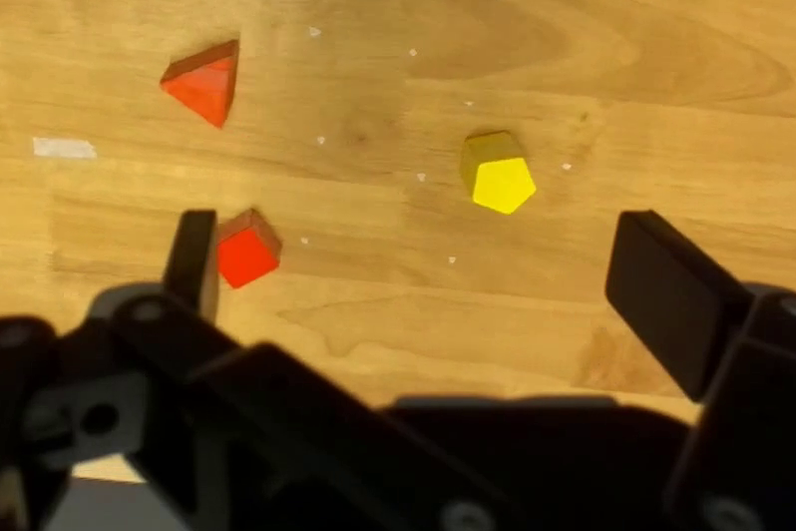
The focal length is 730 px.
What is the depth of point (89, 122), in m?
0.505
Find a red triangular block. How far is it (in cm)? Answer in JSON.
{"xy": [196, 79], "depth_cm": 45.0}
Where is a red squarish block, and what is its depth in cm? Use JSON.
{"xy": [249, 247], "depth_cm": 51.1}
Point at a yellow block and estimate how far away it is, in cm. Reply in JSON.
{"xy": [493, 164], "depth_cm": 46.9}
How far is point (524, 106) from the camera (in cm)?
48.7
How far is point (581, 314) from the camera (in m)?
0.554
